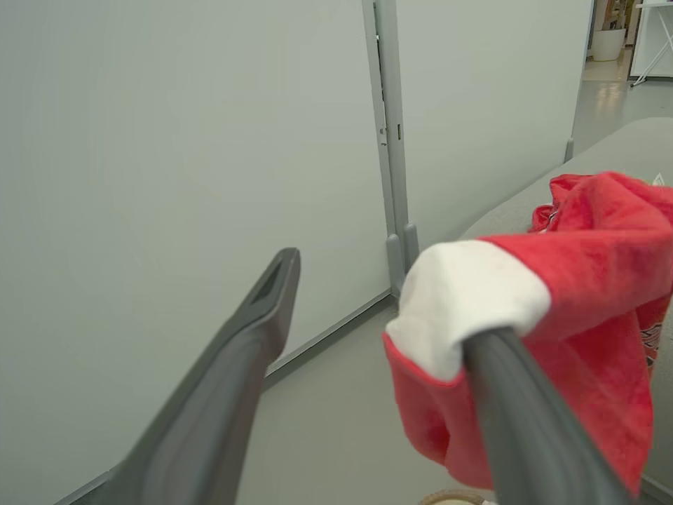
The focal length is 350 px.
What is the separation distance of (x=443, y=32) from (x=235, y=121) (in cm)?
53.1

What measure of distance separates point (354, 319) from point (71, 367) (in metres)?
0.620

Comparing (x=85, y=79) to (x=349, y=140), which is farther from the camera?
(x=349, y=140)

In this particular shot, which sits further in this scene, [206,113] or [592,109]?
[592,109]

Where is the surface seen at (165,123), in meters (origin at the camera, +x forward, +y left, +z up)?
(0.493, 0.244, 0.187)

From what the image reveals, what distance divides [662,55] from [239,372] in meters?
4.530

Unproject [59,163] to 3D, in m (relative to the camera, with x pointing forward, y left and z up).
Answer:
(0.438, 0.352, 0.114)

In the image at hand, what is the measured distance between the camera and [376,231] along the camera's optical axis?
82.8 cm

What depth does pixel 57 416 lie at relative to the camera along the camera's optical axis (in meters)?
0.547

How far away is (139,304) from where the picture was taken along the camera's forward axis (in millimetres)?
564

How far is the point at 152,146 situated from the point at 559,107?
1.321 metres

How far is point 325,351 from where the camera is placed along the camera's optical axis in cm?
87.7

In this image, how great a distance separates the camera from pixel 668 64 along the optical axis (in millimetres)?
2804

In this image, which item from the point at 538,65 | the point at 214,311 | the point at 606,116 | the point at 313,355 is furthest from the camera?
the point at 606,116

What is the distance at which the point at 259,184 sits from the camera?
0.612 metres

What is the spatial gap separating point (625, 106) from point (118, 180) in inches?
144.46

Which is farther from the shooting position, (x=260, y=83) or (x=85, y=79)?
(x=260, y=83)

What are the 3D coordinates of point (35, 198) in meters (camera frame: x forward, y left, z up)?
(0.438, 0.382, 0.068)

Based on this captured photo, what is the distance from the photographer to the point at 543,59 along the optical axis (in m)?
1.000

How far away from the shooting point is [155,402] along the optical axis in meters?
0.638

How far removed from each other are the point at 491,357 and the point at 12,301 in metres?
0.609

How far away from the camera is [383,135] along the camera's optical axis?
74.8 cm

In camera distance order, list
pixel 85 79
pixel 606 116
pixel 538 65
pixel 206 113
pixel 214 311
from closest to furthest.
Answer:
1. pixel 85 79
2. pixel 206 113
3. pixel 214 311
4. pixel 538 65
5. pixel 606 116
